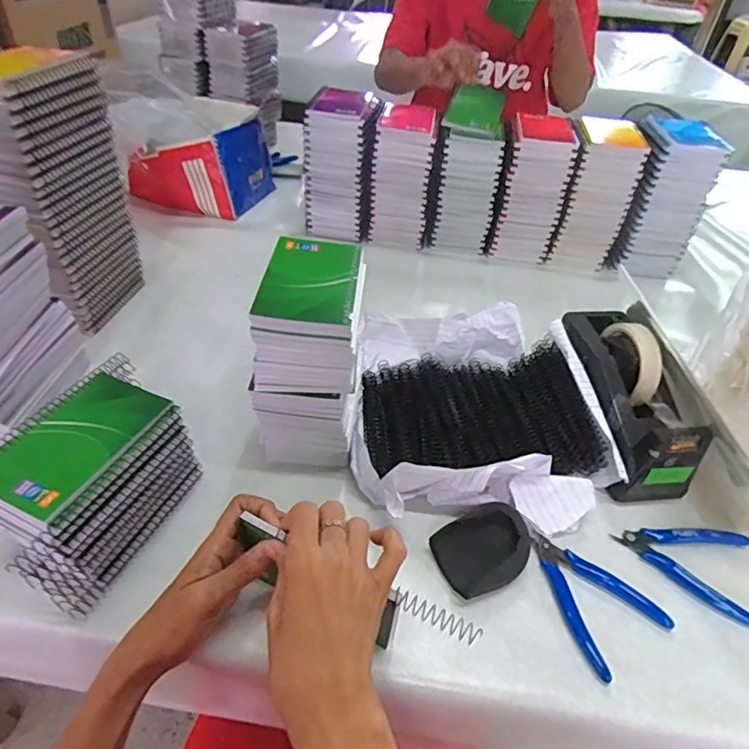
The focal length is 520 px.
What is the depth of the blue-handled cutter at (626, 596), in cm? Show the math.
Edge pixels: (534, 534), (672, 630)
Real span across the view ≈ 14.6 cm
Span in pixels = √((672 - 534)² + (630 - 534)²) = 168 px
Distance = focal length · real span / span in pixels = 520 · 14.6 / 168 = 45.2 cm
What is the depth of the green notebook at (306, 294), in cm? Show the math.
Edge pixels: (259, 282), (361, 294)
Real span across the view ≈ 9.0 cm
Span in pixels = √((361 - 259)² + (294 - 282)²) = 103 px
Distance = focal length · real span / span in pixels = 520 · 9.0 / 103 = 45.4 cm
